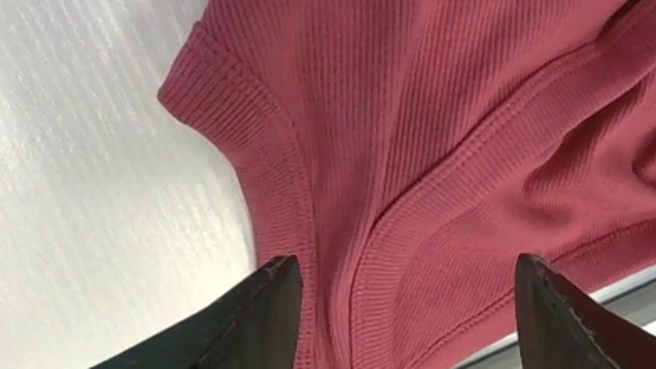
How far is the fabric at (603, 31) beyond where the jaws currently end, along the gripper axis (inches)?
3.4 in in the pointing direction.
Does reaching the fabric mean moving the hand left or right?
I'm going with right.
